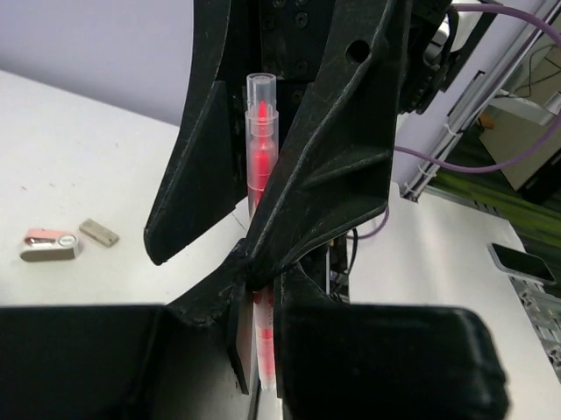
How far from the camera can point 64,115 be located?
0.664 m

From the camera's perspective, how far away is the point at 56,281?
17.10 inches

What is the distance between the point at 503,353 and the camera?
0.576 metres

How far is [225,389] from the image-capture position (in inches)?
2.65

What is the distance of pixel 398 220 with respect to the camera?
757 mm

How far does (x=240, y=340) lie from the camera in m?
0.078

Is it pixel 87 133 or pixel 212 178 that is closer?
pixel 212 178

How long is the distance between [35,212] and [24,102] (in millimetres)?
299

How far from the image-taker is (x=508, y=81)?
675mm

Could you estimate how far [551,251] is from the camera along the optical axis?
259.2cm

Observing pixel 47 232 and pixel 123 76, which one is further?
pixel 123 76

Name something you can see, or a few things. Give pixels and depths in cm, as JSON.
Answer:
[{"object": "pink-red pen", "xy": [260, 149], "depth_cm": 11.8}]

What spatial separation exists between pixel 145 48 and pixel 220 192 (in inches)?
26.39

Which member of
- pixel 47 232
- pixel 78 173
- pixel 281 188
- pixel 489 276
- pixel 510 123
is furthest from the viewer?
pixel 510 123

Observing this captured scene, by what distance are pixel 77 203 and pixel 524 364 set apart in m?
0.777

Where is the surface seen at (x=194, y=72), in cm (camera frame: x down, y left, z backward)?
(-5.5, 3.4, -13.4)

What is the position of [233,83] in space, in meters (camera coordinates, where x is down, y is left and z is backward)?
(-0.052, 0.019, -0.138)

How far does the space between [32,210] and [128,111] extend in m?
0.323
